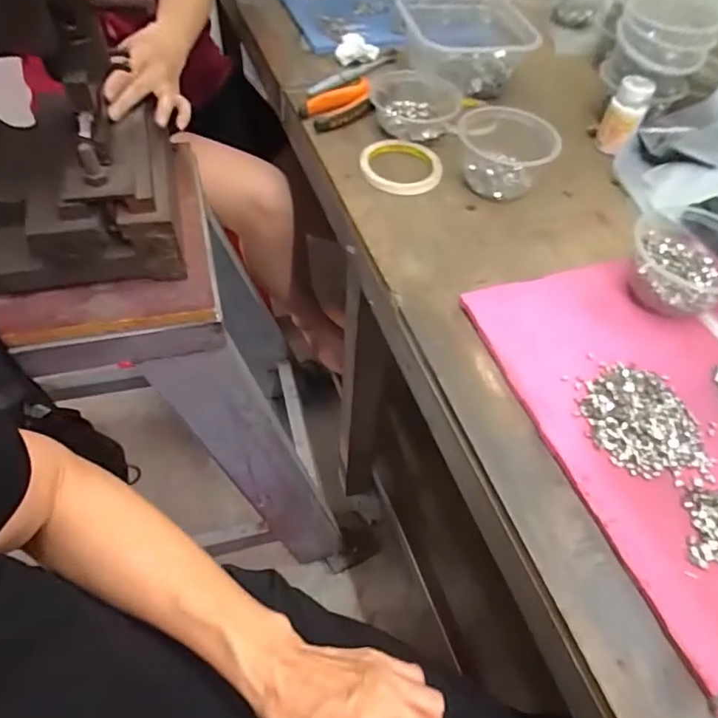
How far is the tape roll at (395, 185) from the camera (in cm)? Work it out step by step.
Endpoints: (359, 160), (442, 176)
Physical span ~ 10.2 cm
Span in pixels = sqrt((442 - 359)**2 + (176 - 160)**2) = 85 px
Focal length ~ 530 px
Distance from the camera = focal length * physical span / span in pixels = 530 * 10.2 / 85 = 63.6 cm
